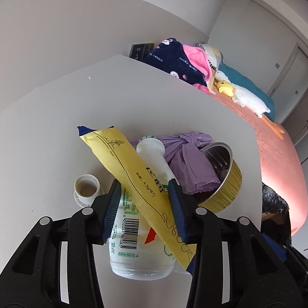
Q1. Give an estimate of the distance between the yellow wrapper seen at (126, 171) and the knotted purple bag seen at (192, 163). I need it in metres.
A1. About 0.072 meters apart.

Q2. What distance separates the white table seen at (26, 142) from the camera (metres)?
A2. About 0.140 meters.

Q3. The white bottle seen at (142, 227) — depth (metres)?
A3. Roughly 0.101 meters from the viewpoint.

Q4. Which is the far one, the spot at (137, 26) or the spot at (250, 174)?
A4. I'd go with the spot at (137, 26).

